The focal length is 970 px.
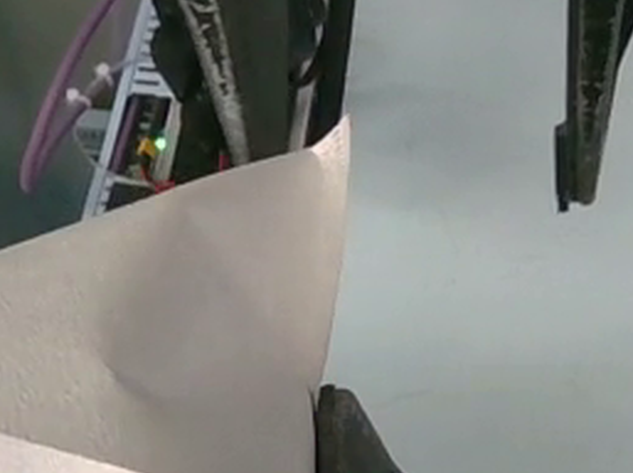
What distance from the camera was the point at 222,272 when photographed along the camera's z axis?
0.135m

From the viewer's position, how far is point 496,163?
0.622m

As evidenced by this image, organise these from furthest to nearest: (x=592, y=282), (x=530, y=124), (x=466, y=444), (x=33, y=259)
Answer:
(x=530, y=124)
(x=592, y=282)
(x=466, y=444)
(x=33, y=259)

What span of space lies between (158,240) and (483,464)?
42.4 centimetres

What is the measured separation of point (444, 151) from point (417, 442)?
7.73 inches

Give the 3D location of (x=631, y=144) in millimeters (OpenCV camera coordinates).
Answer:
(205, -59, 629)

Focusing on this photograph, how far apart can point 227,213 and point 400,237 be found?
456mm

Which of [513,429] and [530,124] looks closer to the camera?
[513,429]

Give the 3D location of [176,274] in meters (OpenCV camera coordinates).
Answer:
(-0.019, 0.005, 0.130)

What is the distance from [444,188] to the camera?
2.014 ft

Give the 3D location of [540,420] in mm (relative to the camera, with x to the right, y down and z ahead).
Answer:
(126, 103, 536)

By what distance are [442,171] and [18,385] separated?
52.3cm

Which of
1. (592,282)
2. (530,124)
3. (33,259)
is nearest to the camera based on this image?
(33,259)

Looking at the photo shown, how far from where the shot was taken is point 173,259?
132mm

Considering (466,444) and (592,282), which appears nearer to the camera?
(466,444)

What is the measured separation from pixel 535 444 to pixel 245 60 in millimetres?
396

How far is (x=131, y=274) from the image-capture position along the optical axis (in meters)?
0.127

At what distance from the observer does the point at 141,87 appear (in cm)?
65.1

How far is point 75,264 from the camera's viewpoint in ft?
0.415

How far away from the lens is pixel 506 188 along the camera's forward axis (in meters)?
0.613

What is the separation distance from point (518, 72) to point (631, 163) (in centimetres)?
9.9

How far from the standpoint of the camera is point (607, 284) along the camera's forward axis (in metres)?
0.577

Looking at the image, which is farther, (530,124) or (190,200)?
(530,124)
